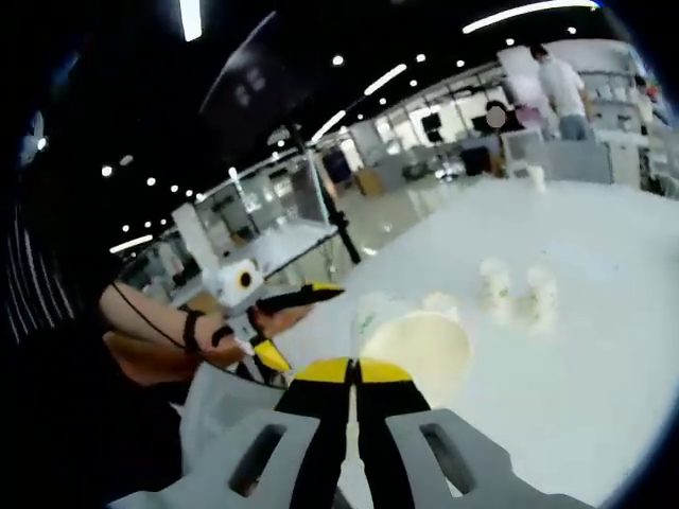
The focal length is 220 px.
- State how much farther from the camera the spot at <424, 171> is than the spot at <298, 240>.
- By about 4.48 m.
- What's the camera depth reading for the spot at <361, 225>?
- The spot at <361, 225> sits about 4.00 m away.
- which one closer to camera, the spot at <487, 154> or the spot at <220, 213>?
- It looks like the spot at <487, 154> is nearer.
